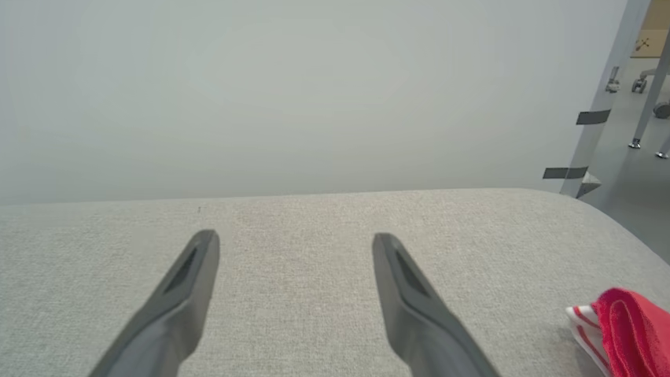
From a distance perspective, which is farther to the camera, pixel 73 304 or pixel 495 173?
pixel 495 173

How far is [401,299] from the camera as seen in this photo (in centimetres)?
8.4

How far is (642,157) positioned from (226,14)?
1.53 m

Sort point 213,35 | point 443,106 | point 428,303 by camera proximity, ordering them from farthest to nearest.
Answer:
point 443,106
point 213,35
point 428,303

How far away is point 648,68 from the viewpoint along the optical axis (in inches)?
85.50

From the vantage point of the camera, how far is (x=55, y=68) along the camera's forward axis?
22.45 inches

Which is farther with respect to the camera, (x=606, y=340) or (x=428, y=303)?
(x=606, y=340)

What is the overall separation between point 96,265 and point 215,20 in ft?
1.25

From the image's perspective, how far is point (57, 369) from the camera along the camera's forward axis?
0.23 m

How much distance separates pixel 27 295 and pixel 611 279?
49.9 cm

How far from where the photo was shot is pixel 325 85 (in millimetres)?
596

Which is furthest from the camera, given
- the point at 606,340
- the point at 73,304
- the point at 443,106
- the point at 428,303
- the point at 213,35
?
the point at 443,106

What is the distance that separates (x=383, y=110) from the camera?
0.62 metres

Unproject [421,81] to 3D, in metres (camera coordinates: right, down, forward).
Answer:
(0.124, -0.157, 0.597)

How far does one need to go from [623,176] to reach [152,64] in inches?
57.22

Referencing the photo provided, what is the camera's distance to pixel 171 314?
7.5 centimetres

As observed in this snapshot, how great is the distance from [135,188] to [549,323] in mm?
670

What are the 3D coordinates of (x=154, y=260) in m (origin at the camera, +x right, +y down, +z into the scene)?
(-0.167, 0.067, 0.337)

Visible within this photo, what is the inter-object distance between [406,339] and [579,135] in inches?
26.85

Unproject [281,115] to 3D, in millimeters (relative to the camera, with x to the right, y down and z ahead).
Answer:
(-87, -117, 619)

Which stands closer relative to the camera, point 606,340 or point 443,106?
point 606,340

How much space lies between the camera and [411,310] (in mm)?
82

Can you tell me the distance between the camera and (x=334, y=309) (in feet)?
0.97
